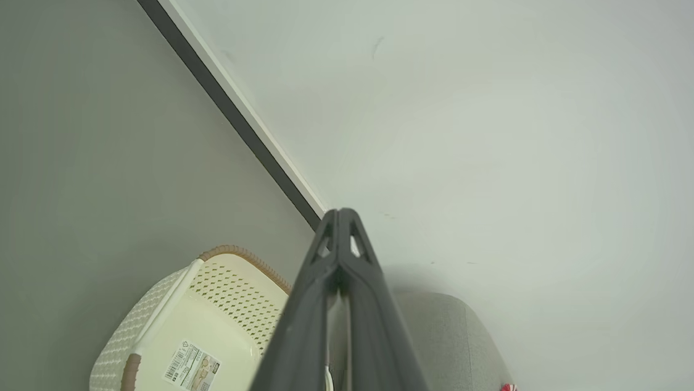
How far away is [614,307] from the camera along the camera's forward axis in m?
0.769

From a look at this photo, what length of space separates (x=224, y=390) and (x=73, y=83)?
51.8 centimetres

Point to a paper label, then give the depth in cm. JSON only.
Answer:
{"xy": [192, 369], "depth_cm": 44.0}

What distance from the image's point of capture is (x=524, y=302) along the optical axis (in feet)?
2.698

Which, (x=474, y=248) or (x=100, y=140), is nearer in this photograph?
(x=100, y=140)

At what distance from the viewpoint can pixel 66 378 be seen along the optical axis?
12.42 inches

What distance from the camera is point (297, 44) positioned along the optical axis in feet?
1.714

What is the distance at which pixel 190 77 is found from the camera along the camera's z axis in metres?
0.582

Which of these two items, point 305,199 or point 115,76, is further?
point 305,199

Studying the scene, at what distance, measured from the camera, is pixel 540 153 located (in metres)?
0.569

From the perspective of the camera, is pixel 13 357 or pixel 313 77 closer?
pixel 13 357

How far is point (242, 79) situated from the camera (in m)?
0.579

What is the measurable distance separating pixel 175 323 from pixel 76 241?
0.177 metres

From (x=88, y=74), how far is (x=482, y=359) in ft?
2.811

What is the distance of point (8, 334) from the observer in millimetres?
283

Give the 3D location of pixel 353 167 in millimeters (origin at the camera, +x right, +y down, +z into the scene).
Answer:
(13, -61, 664)

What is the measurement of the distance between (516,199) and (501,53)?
0.301m

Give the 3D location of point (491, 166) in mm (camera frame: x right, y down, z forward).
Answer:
(283, -57, 602)
